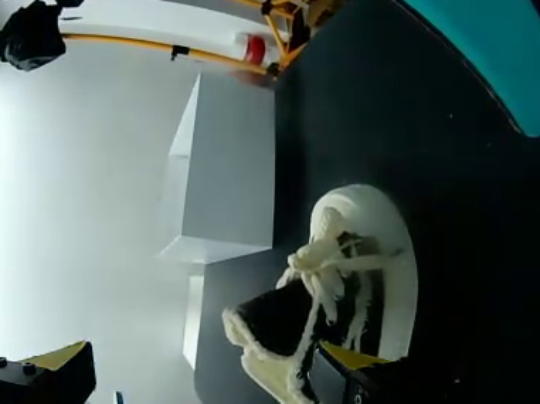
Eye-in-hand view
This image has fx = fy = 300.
The surface at (357,207) or the surface at (328,84): which one is nearer the camera?
surface at (357,207)

The surface at (216,149) or the surface at (104,47): which one is nearer the camera?
surface at (216,149)

The surface at (146,268) or the surface at (136,58): which one is nearer the camera?
surface at (146,268)

Work out how far the surface at (141,213) is from the camera's viewpoint. (in meters)
1.60

